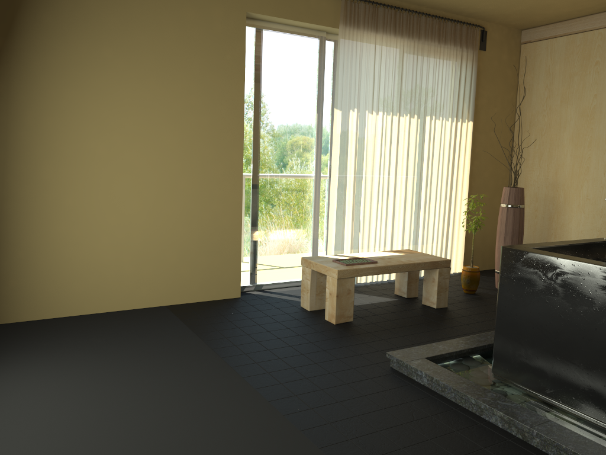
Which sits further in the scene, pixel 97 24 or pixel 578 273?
pixel 97 24

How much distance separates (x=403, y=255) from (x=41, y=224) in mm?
2771

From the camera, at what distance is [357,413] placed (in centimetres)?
246

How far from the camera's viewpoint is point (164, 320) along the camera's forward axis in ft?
12.2

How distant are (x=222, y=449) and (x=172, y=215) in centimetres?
226

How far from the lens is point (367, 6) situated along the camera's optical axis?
15.3 feet

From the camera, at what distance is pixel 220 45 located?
161 inches

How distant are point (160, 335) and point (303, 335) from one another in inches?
37.2

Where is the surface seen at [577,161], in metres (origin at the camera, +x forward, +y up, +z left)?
(5.25, 0.58, -2.75)

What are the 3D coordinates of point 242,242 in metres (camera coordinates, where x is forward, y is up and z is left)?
(4.56, -0.20, 0.52)

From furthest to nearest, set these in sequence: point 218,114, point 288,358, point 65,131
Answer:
point 218,114 > point 65,131 > point 288,358

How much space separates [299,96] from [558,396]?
3151 mm

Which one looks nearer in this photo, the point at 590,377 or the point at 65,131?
the point at 590,377

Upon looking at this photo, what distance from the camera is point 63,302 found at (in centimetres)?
372

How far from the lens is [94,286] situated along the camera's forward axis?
150 inches

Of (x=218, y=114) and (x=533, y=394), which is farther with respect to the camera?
(x=218, y=114)

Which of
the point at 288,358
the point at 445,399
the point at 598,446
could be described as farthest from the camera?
the point at 288,358

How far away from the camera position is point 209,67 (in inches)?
160

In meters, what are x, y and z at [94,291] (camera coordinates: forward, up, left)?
(3.82, -0.52, 1.52)

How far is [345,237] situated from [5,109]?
9.42 ft

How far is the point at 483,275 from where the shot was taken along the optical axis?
18.4 feet

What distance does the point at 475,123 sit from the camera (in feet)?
18.3

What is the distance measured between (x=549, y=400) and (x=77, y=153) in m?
3.27
